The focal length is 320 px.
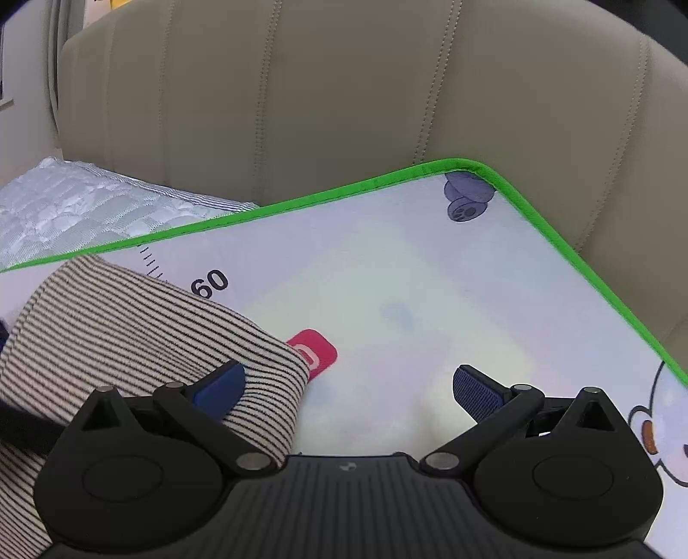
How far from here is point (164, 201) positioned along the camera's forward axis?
34.2cm

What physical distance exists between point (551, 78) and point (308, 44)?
21.5 centimetres

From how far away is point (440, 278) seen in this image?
0.763 ft

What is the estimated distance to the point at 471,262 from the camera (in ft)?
0.764

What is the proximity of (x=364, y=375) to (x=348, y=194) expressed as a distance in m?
0.159

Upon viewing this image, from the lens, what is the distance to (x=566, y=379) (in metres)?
0.174

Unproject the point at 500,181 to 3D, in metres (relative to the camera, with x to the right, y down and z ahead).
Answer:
(0.139, -0.081, 0.224)

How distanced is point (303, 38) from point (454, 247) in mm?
235

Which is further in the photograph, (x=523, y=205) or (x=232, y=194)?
(x=232, y=194)

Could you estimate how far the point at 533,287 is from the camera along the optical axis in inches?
8.42

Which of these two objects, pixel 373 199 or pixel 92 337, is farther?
pixel 373 199

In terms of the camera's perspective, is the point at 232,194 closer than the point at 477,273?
No

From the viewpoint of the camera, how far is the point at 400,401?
16.9 centimetres

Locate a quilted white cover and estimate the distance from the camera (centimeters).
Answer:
[86,201], 33.4 centimeters

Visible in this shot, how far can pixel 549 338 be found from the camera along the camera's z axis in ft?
0.638

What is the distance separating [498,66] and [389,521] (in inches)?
11.16

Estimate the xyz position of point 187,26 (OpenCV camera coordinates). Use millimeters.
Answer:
(-168, -304, 259)

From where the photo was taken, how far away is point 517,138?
0.678 feet
